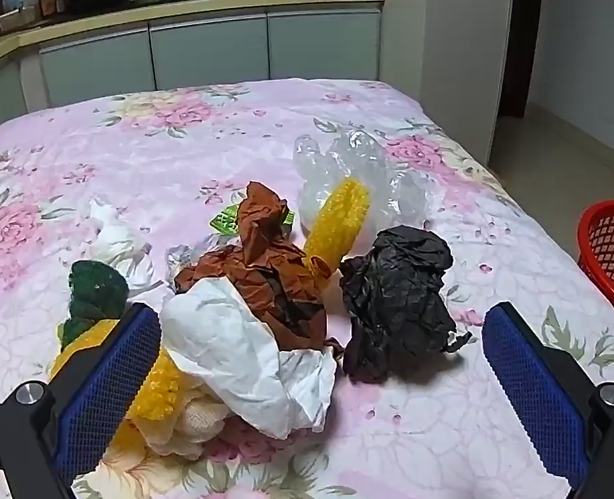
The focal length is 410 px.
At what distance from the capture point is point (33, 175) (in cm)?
38.5

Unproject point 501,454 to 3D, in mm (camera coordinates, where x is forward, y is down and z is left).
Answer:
(169, 104, -93)

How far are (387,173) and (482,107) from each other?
43.97 inches

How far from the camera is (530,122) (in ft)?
7.220

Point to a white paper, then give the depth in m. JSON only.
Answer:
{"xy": [246, 361], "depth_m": 0.147}

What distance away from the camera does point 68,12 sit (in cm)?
112.0

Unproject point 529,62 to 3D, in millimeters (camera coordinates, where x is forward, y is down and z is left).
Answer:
(2085, -1113, -1377)

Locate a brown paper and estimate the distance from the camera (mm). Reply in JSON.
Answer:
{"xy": [275, 279], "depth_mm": 187}

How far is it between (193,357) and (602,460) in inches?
5.32

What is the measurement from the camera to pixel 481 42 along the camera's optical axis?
103.5 cm

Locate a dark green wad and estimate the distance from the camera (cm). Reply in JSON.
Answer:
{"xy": [94, 287], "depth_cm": 21.3}

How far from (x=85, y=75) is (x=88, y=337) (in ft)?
3.831

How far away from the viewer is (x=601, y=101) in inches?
68.30

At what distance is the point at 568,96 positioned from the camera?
1.955m

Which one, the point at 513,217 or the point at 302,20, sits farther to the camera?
the point at 302,20

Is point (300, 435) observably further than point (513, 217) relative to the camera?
No

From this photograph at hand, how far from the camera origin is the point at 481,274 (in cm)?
26.6

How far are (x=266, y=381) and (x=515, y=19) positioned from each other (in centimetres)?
251.7

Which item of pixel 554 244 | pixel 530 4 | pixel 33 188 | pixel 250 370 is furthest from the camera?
pixel 530 4

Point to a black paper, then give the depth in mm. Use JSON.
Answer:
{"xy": [400, 299], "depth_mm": 186}

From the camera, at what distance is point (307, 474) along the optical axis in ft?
0.560
